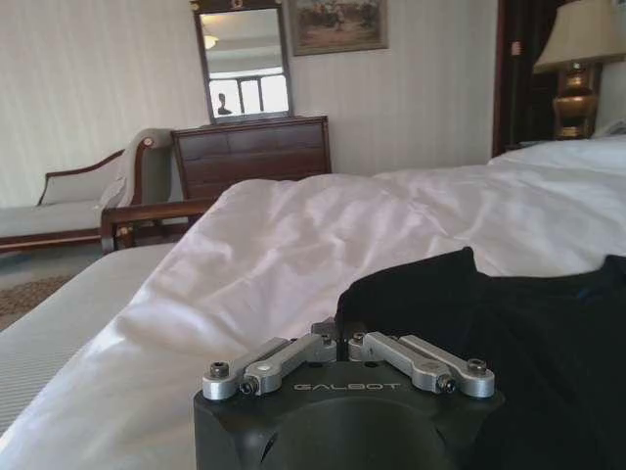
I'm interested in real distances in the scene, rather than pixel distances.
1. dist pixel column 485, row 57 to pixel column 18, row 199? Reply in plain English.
Close to 4.2 meters.
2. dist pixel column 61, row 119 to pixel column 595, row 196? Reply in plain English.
Close to 3.7 meters.
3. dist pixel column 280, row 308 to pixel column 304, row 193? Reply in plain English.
Close to 0.7 meters.
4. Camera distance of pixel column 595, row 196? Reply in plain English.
The depth is 0.8 meters.
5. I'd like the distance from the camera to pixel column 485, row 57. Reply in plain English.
Around 3.3 meters.
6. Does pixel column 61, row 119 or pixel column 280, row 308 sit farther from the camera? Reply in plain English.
Pixel column 61, row 119 is further away.
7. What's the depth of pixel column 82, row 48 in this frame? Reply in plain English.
Around 3.0 meters.
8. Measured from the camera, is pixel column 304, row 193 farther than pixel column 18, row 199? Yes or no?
No
